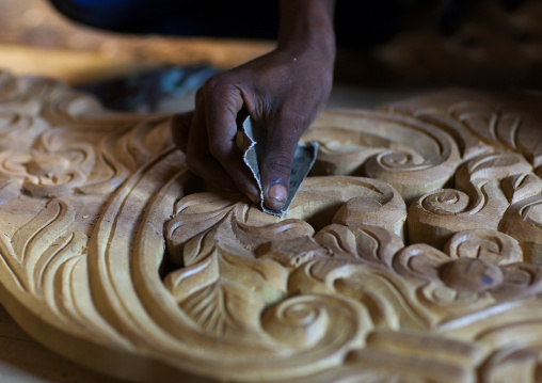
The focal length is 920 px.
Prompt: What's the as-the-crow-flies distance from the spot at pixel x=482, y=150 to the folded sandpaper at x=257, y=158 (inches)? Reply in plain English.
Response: About 6.2 inches.

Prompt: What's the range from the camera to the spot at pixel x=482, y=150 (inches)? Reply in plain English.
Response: Looks like 24.2 inches.

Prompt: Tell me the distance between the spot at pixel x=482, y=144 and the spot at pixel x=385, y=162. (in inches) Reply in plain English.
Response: Around 2.8 inches.

